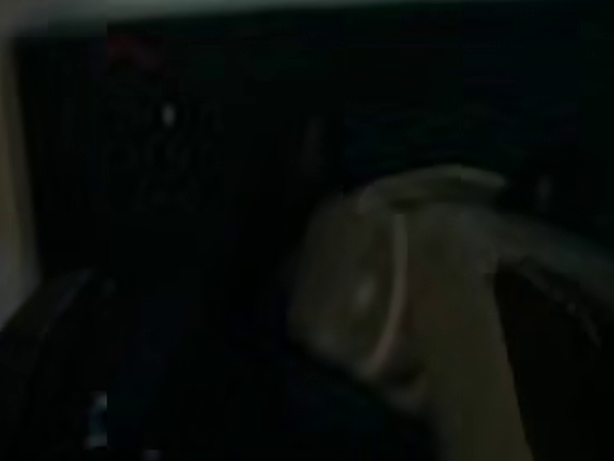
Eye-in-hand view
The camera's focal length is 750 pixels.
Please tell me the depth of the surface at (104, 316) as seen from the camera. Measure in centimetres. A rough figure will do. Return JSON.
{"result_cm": 10}
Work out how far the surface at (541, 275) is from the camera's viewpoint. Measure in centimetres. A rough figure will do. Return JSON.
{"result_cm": 11}
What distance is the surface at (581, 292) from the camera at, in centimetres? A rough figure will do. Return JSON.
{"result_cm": 10}
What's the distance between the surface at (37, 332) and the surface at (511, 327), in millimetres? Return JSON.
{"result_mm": 61}
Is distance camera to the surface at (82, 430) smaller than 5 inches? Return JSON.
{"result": true}
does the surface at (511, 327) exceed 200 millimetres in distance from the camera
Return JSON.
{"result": false}
